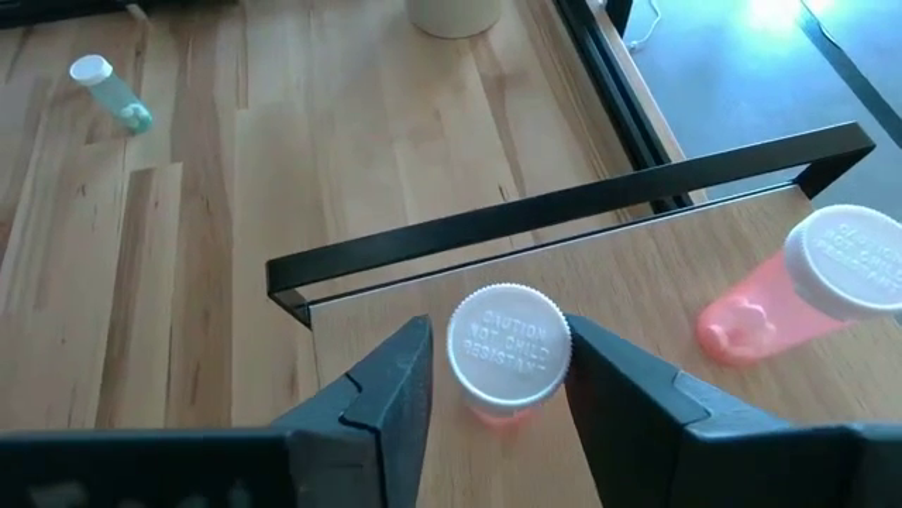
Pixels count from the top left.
* **finger-to-upright pink white-capped medicine bottle gap:** 16 mm
